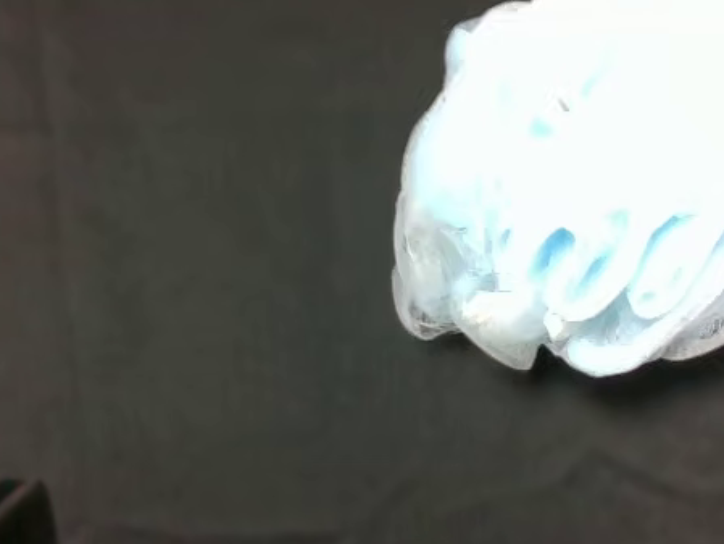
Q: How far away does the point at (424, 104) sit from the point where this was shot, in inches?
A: Looks like 15.2 inches.
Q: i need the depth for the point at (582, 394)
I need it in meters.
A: I'd say 0.373 meters.
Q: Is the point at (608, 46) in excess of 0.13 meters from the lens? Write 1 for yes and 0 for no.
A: 1
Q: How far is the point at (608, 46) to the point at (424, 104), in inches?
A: Straight line: 4.1 inches.
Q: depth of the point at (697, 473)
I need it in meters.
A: Estimated at 0.372 meters.
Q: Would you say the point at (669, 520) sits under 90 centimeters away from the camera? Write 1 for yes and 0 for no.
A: 1
